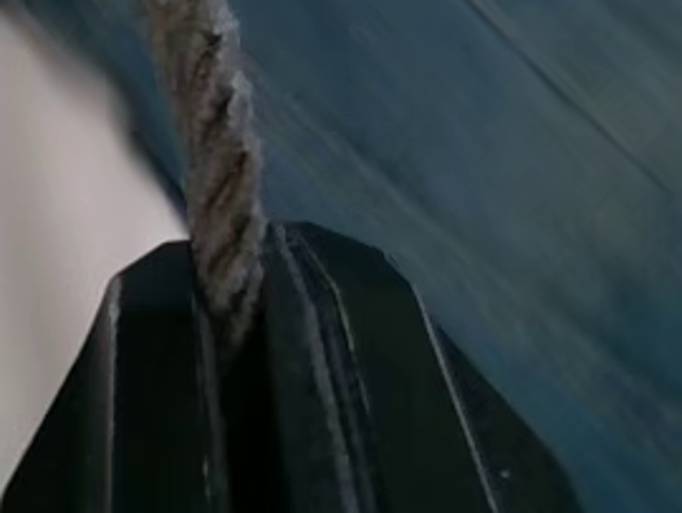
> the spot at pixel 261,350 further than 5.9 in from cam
No.
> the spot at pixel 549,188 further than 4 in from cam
Yes.
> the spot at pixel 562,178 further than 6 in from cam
Yes.
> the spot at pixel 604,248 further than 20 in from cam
No.
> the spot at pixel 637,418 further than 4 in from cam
Yes.
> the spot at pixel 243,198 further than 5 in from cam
No.
